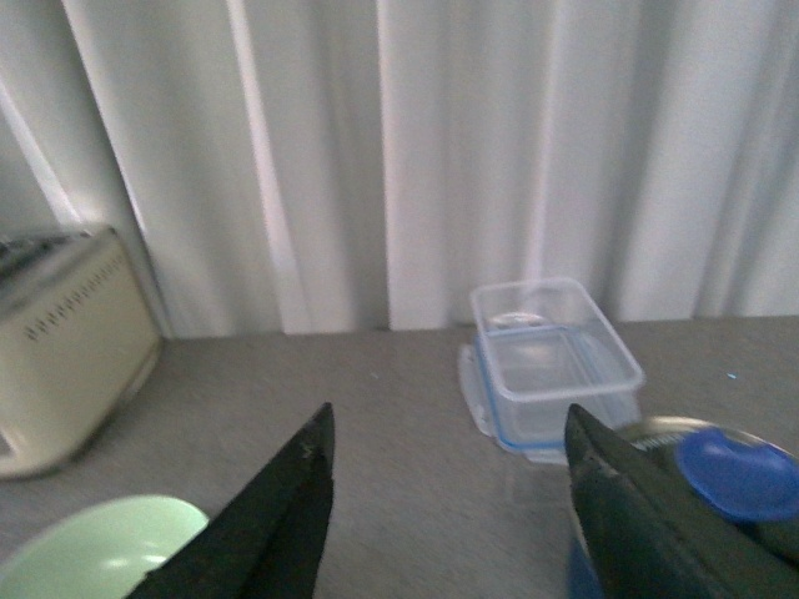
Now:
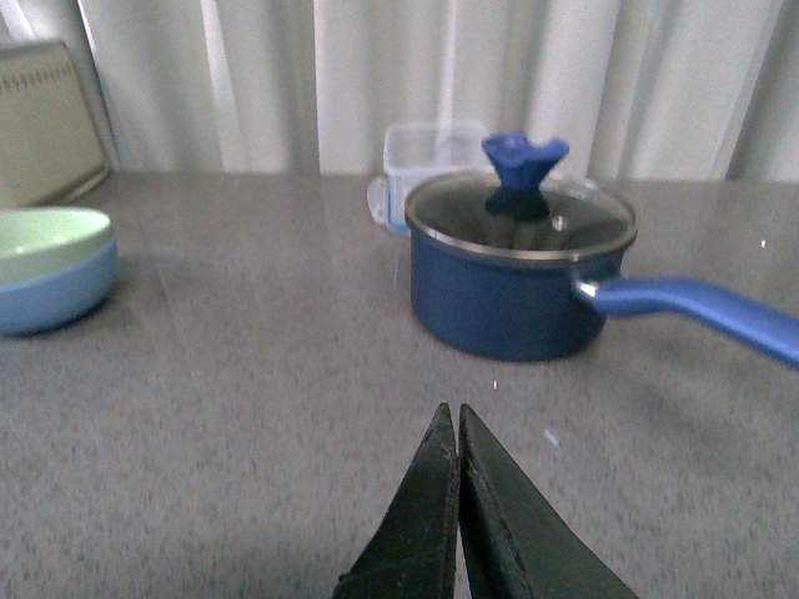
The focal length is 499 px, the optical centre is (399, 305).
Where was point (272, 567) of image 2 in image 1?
out of view
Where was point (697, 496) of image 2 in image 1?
out of view
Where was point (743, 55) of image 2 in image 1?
out of view
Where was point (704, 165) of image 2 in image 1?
out of view
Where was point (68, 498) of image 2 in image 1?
out of view
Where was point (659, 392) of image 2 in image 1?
out of view
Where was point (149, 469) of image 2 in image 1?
out of view
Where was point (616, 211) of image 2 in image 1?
out of view
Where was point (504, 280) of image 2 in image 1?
out of view
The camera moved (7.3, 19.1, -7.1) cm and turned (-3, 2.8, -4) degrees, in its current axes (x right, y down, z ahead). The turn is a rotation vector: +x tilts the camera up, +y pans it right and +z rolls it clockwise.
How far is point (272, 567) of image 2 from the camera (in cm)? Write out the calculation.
In image 1: out of view, so can't triangulate
Depth ≈ 22.5 cm
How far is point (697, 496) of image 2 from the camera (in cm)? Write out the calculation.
In image 1: out of view, so can't triangulate
Depth ≈ 25.5 cm
